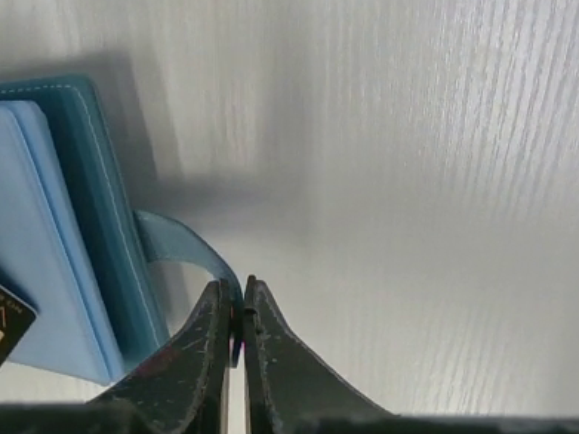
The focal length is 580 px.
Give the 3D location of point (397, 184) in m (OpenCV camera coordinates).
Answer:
(0.031, -0.010, 0.172)

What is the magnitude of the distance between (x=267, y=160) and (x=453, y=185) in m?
0.055

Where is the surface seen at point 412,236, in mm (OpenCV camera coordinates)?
(37, 6, 179)

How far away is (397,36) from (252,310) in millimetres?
84

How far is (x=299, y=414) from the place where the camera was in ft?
0.232

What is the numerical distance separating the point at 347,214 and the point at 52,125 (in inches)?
3.54

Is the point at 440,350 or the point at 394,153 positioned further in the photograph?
the point at 440,350

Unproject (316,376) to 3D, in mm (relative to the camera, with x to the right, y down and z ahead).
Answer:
(4, 24, 87)

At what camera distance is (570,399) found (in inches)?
7.86

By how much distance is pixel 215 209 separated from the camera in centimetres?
18.2

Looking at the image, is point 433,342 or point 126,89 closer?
point 126,89

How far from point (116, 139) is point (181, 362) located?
103 millimetres

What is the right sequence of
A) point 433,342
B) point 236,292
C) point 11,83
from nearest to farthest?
point 236,292
point 11,83
point 433,342

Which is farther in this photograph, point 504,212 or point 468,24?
point 504,212

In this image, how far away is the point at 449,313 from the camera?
19.0 centimetres

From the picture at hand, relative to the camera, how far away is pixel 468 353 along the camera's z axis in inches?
7.69

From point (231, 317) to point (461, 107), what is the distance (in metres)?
0.089

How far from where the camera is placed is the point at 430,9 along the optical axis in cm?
15.1

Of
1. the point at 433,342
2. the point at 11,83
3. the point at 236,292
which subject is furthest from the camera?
the point at 433,342

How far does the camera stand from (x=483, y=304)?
187mm

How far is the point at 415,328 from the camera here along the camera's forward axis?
0.193 meters

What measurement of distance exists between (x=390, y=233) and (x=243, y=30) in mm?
74

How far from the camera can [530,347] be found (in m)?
0.192
